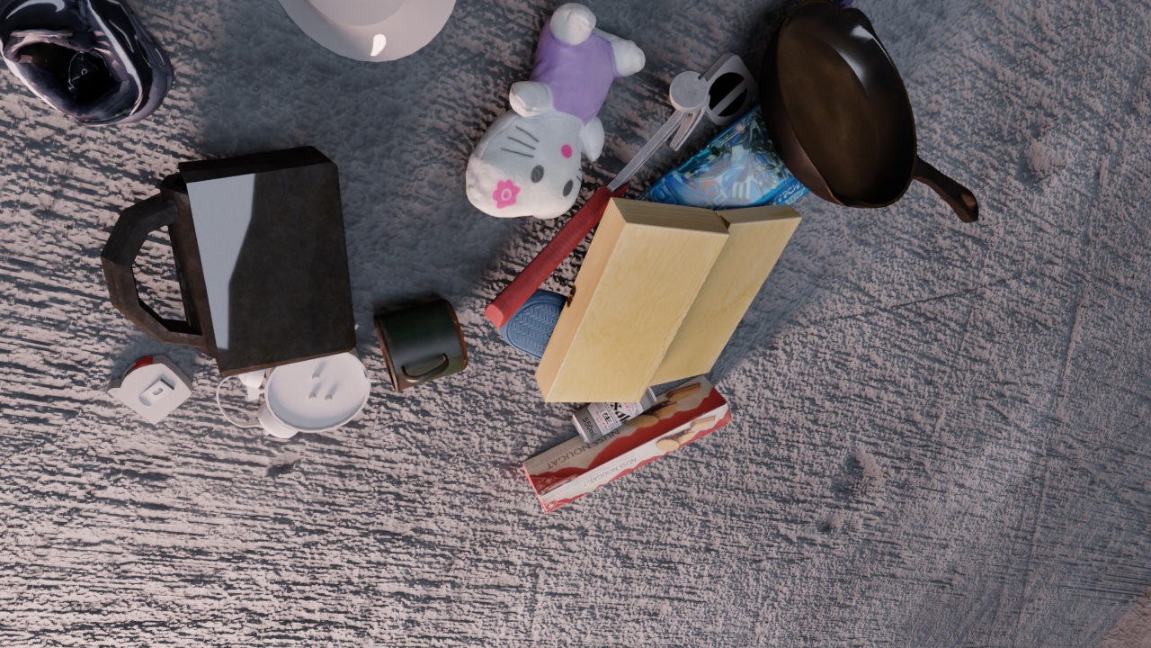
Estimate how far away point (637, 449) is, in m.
1.05
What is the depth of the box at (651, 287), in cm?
91.6
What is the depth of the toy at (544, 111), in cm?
80.1
